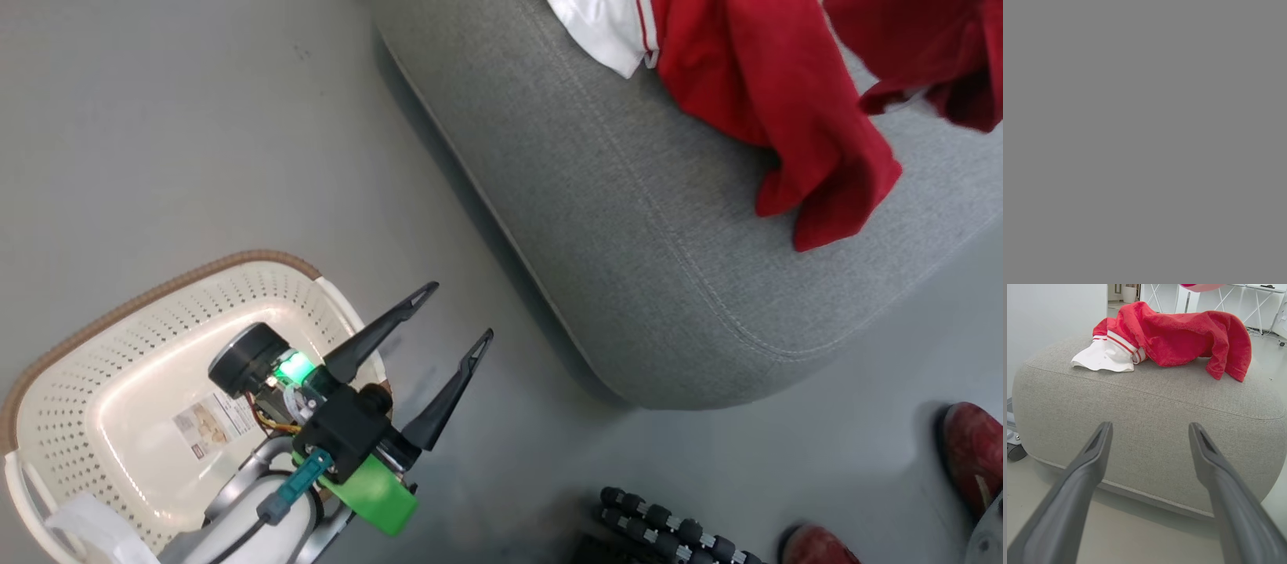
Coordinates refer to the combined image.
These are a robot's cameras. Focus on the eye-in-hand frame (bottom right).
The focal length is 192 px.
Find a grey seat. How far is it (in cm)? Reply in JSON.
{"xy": [1148, 401], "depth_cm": 30.9}
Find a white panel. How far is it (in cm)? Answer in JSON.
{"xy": [1101, 357], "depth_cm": 33.9}
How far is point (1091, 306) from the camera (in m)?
1.07
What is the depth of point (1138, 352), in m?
0.33
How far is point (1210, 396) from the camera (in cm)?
30.6
